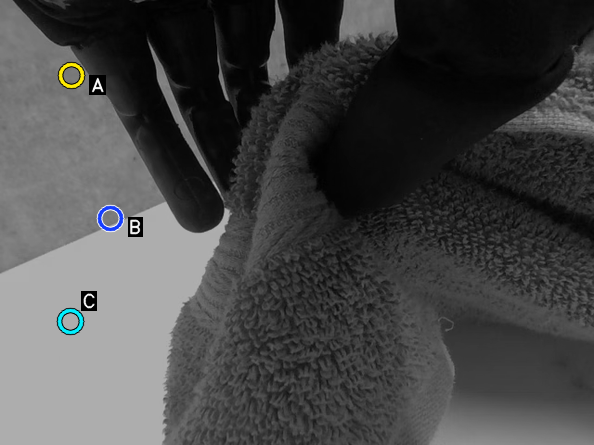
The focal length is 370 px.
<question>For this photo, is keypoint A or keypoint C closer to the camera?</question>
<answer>Keypoint C</answer>
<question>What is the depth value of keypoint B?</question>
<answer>Approx. 698 mm</answer>
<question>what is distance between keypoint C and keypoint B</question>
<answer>Approx. 327 mm</answer>
